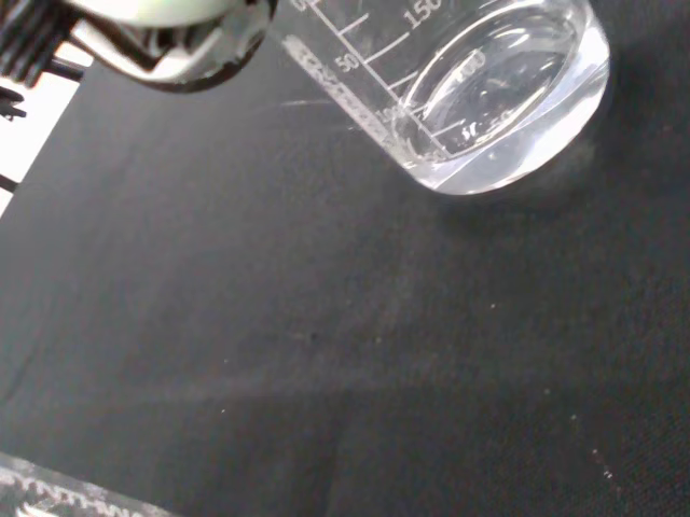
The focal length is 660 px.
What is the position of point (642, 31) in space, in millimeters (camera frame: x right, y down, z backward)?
(78, -60, -176)

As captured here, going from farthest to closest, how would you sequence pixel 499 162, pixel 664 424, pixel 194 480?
pixel 194 480, pixel 499 162, pixel 664 424

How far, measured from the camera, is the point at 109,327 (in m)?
0.302

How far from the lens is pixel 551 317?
14.8 cm

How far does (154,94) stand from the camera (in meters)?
0.452

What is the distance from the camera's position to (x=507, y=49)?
165 mm

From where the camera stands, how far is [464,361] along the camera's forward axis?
0.158m

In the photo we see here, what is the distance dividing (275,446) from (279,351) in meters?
0.032

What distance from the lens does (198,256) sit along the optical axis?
280mm

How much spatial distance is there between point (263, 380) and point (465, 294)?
73mm

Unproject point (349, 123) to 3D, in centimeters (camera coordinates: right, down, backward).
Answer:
(0.1, -5.3, -25.4)

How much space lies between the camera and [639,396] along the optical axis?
126 millimetres

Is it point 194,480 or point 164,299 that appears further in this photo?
point 164,299

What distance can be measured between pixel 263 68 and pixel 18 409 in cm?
20.9

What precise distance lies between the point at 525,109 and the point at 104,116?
419mm

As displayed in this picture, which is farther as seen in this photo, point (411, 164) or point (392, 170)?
point (392, 170)

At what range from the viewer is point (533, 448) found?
0.135 meters

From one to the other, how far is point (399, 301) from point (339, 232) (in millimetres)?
46

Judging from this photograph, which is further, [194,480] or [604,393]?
[194,480]

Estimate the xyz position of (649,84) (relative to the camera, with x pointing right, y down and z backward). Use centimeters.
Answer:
(7.5, -4.4, -16.5)

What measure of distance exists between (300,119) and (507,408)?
17.7 centimetres

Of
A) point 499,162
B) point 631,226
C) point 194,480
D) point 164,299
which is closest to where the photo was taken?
point 631,226

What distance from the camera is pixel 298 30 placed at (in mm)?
158
